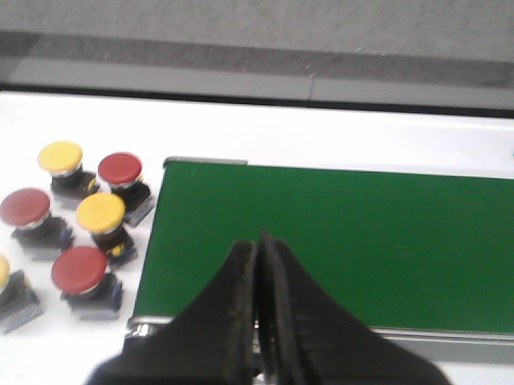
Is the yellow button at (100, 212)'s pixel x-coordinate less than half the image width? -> Yes
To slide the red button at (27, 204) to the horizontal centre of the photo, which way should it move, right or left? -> Right
